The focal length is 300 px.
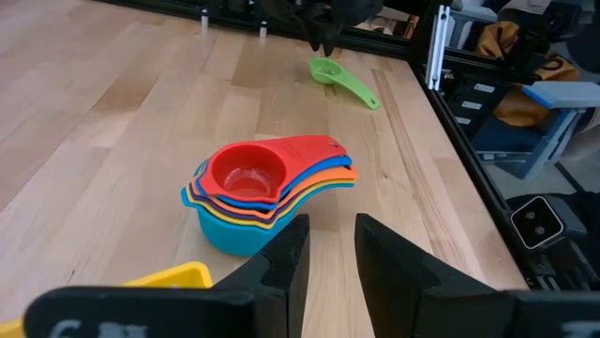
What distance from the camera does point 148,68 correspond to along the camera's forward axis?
42.6 centimetres

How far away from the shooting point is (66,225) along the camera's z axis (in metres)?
0.243

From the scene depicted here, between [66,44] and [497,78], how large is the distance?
2.566ft

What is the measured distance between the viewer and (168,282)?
0.582 feet

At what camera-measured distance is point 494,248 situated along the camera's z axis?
315mm

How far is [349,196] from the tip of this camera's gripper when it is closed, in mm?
221

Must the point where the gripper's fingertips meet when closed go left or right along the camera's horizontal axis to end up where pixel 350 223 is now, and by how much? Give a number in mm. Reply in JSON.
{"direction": "right", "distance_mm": 37}

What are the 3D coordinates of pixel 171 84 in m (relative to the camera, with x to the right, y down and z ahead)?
(-0.178, -0.120, 0.409)

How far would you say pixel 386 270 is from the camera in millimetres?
74

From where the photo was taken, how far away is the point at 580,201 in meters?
0.532

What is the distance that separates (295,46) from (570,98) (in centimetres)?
75.5

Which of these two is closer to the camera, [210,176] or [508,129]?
[210,176]

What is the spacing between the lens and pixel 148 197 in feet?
0.908

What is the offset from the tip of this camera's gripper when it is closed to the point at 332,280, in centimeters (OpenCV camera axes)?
(1.5, 7.1, 14.5)

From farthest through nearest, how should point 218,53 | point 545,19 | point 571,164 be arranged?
point 571,164 → point 545,19 → point 218,53

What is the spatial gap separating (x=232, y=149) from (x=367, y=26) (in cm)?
58.9

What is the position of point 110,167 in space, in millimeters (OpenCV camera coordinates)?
(-187, -5, 292)

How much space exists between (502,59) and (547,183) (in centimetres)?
67.3

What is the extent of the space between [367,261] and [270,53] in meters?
0.507

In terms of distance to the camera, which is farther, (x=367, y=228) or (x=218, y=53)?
(x=218, y=53)

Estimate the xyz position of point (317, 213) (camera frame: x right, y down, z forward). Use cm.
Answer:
(1.5, 4.1, 30.2)

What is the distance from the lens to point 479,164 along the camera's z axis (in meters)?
0.409

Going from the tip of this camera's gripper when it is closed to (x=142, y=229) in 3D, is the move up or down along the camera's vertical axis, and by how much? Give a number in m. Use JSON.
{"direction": "down", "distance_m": 0.029}

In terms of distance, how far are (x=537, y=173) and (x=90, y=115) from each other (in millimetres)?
1327

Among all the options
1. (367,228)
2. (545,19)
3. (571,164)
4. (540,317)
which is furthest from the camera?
(571,164)

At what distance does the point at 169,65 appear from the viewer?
17.41 inches

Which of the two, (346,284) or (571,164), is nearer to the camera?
(346,284)
